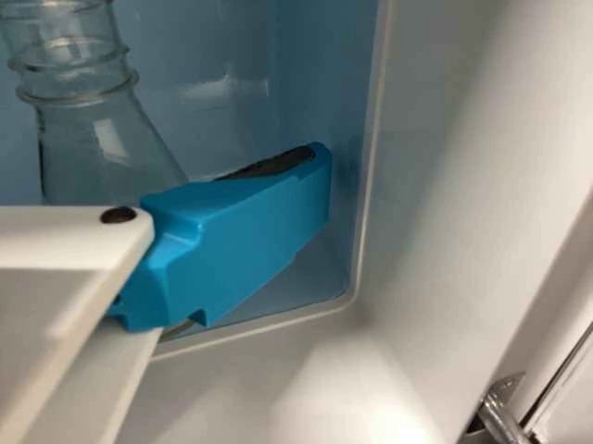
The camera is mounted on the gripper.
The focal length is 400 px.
Query: Of the point at (555, 418) and the point at (359, 416), which has the smaller depth?
Result: The point at (555, 418), it seems.
Query: Guess how far the point at (548, 369) is from the lens. (in millimeters)
Result: Its depth is about 114 millimeters.
Query: Is the camera closer to the point at (588, 154) than to the point at (477, 297)?
Result: Yes.
Query: distance from camera to the point at (480, 306)? (in millimeters)
Result: 115 millimeters, roughly.
Query: Depth to the point at (261, 295), please. (in millimeters)
Result: I'd say 204 millimeters.
Query: What is the true 3D distance from the point at (359, 416) to the point at (261, 295)? (in millimeters)
Result: roughly 72 millimeters
